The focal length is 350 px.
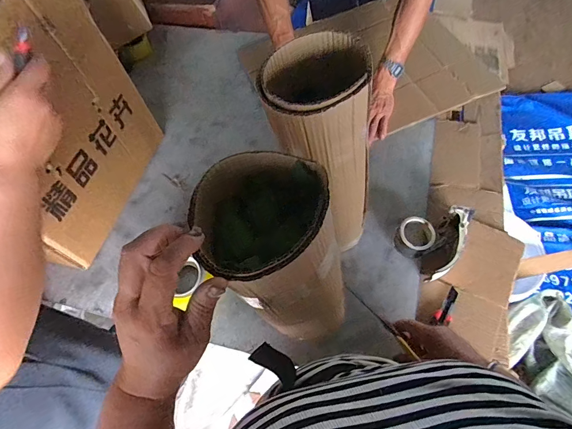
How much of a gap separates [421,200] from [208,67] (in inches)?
28.71

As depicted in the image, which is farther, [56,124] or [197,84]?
[197,84]

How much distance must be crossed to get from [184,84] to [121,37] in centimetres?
20.7

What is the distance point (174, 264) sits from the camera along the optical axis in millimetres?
266

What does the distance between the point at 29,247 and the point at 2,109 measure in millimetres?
161

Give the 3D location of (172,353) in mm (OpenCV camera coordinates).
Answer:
(-87, 108, 274)

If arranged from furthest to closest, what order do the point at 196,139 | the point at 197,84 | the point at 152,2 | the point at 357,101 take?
1. the point at 152,2
2. the point at 197,84
3. the point at 196,139
4. the point at 357,101

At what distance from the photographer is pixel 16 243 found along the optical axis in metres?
0.421

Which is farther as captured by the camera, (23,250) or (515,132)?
(515,132)

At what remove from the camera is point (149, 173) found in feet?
2.913

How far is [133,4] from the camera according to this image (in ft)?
3.157

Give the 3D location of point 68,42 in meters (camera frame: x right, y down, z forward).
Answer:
(-0.376, -0.299, 0.626)

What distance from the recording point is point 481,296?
0.640 m

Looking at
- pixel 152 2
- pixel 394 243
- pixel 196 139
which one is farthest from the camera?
pixel 152 2

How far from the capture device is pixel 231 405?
1.317 metres

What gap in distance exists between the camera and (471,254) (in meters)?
0.671

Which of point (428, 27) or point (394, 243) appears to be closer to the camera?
point (394, 243)

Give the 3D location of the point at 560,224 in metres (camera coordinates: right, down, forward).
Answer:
(1.172, 0.042, 1.440)

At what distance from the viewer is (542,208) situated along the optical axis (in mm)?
1467

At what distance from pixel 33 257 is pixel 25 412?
14.89 inches

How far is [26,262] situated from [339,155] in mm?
399

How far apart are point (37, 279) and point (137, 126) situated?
1.564 ft

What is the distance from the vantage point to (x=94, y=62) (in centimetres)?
68.6
